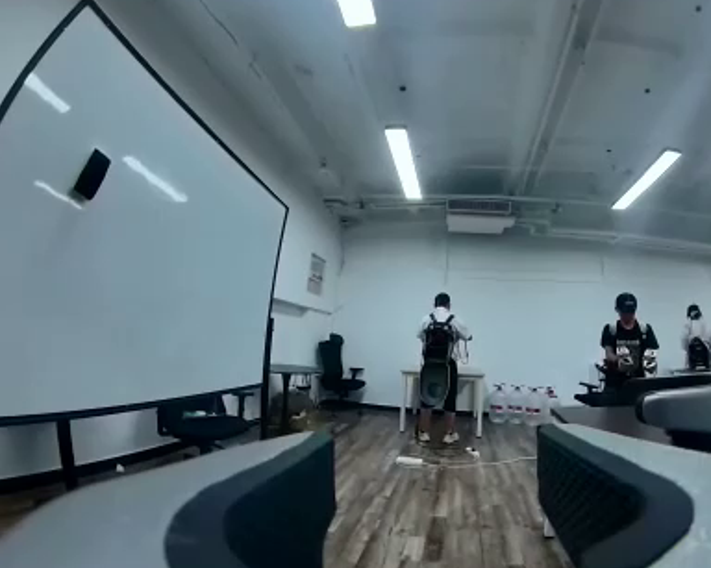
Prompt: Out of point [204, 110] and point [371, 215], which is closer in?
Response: Point [204, 110].

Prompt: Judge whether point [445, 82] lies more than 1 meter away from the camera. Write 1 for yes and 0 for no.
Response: 1

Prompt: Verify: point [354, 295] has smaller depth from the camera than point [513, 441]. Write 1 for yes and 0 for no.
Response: 0

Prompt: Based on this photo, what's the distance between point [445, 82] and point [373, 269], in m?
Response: 3.05 meters.

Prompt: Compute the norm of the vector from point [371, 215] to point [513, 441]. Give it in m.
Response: 4.05 meters.

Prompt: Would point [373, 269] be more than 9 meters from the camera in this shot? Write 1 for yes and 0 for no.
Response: 0

